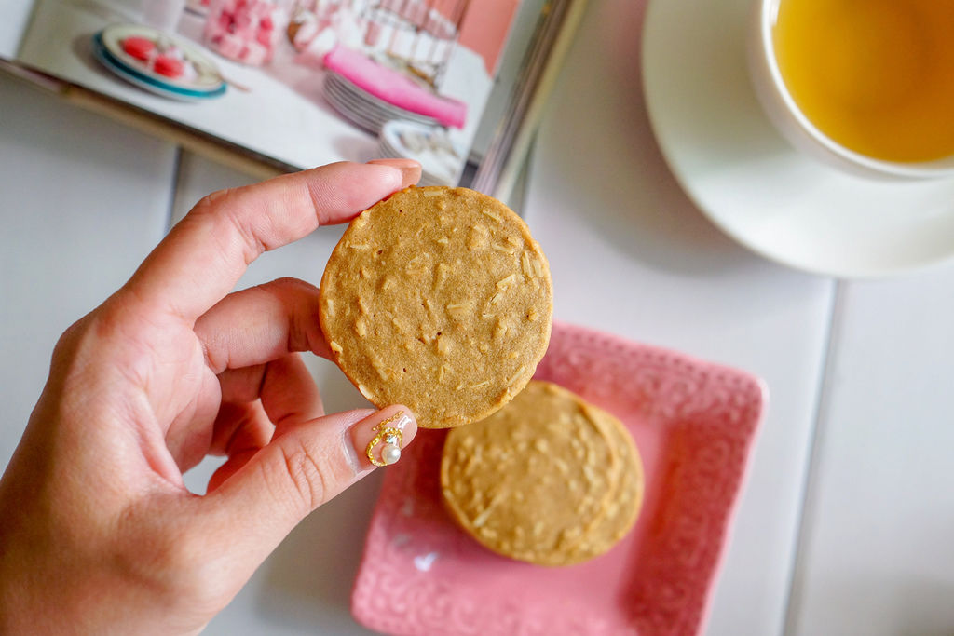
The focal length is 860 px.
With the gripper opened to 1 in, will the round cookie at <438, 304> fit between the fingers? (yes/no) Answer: No.
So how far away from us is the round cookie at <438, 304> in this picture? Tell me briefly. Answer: The camera sees the round cookie at <438, 304> at a depth of 219 mm.
